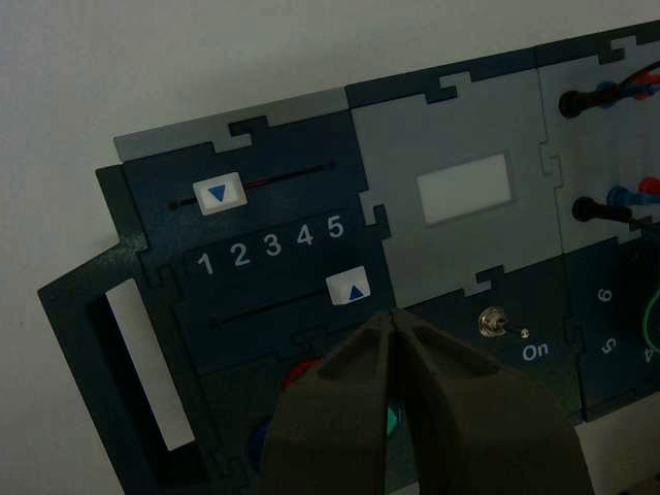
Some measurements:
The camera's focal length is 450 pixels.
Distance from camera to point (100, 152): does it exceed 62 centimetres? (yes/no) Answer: No.
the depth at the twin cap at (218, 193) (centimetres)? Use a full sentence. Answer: Measured from the camera, the twin cap at (218, 193) is 18.2 centimetres away.
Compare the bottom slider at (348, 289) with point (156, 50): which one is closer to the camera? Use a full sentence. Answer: When the bottom slider at (348, 289) and point (156, 50) are compared by distance to the camera, the closer is the bottom slider at (348, 289).
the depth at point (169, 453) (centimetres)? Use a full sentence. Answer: The z-distance from the camera to point (169, 453) is 22.8 centimetres.
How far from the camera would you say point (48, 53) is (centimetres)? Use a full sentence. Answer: The distance between the lens and point (48, 53) is 25.1 centimetres.
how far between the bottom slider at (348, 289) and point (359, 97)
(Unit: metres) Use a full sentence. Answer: Taking depth into account, the bottom slider at (348, 289) and point (359, 97) are 0.087 metres apart.
